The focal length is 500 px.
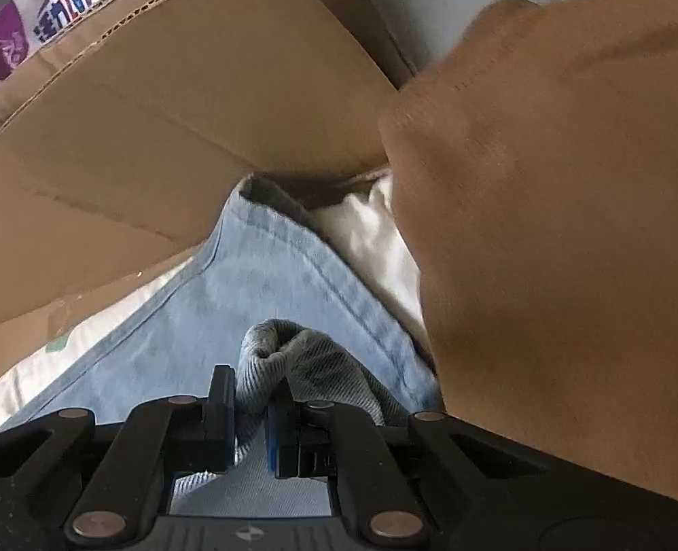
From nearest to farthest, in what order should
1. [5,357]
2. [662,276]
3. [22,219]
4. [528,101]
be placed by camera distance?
[662,276], [528,101], [22,219], [5,357]

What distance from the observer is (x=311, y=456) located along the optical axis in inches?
3.70

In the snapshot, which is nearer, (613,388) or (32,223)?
(613,388)

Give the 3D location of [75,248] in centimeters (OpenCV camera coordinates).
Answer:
(-22.5, -2.3, 39.2)

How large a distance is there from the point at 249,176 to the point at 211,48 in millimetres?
117

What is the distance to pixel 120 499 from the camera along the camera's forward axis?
5.8 cm

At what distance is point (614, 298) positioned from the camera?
14.7 centimetres

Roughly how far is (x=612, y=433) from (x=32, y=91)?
35.7cm

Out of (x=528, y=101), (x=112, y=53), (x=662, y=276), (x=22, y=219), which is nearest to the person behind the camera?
(x=662, y=276)

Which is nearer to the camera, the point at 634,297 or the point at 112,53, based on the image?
the point at 634,297

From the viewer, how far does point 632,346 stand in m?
0.143

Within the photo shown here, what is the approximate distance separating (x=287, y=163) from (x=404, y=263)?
0.323 feet

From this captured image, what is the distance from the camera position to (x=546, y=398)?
0.490ft

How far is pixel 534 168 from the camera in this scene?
169 millimetres

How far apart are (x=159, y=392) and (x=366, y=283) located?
19.1 cm

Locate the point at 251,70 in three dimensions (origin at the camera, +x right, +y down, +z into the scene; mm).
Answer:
(-42, -102, 235)

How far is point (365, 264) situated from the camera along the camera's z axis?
1.066 ft

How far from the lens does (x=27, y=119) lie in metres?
0.231

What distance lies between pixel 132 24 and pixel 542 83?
176mm

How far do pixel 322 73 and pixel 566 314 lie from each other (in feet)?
0.552

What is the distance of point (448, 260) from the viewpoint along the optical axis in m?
0.172

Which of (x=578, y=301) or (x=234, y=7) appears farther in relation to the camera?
(x=234, y=7)

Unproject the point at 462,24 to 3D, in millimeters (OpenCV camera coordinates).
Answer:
(74, -138, 252)
